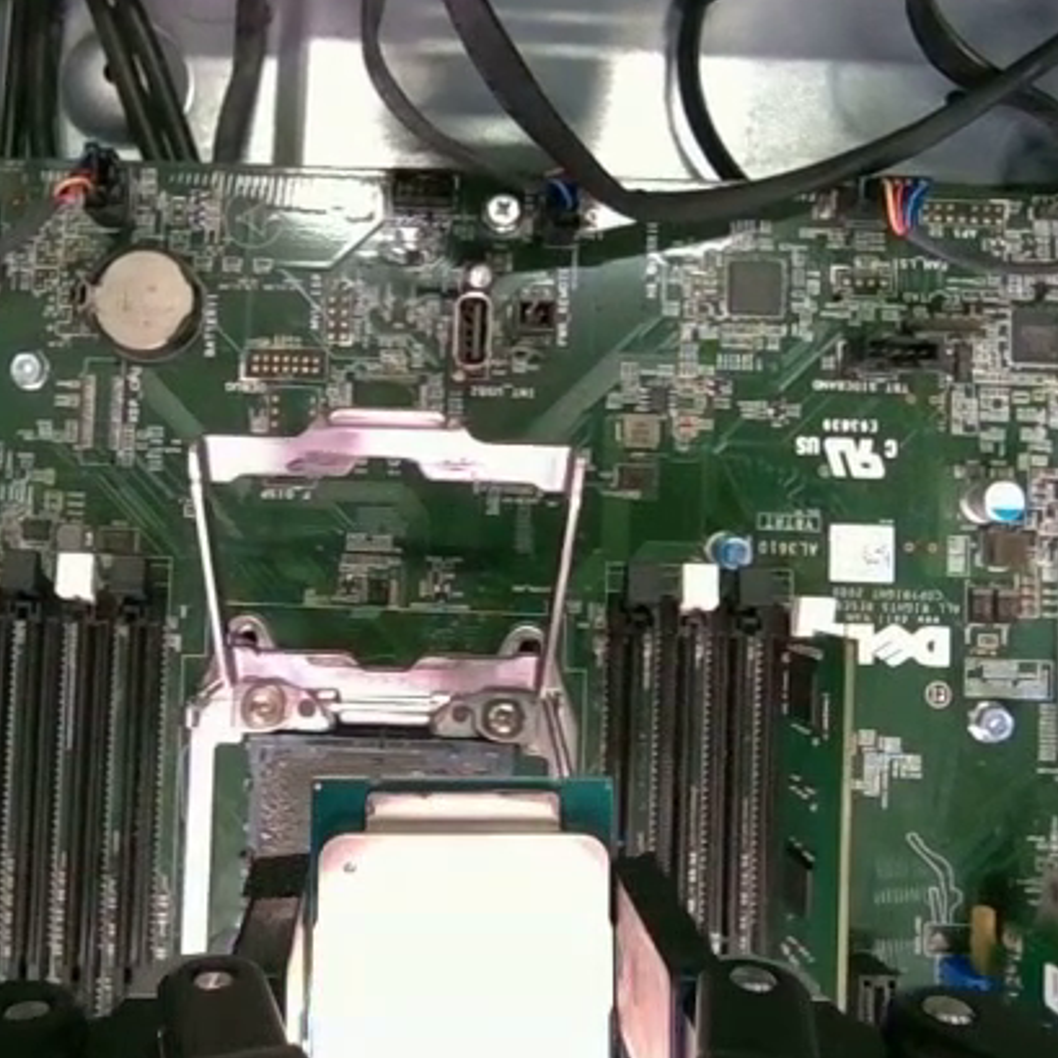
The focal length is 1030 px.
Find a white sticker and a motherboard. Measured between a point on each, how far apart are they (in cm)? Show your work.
White sticker: at (857, 547), depth ≈ 20.4 cm
Motherboard: at (795, 529), depth ≈ 20.5 cm
Difference in the image plane ≈ 1.3 cm
Depth difference = 20.5 - 20.4 = 0.1 cm
Straight-line distance = √(difference in the image plane² + depth difference²) = √(1.3² + 0.1²) = 1.3 cm
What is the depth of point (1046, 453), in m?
0.205
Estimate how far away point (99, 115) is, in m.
0.226
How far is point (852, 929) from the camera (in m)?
0.201
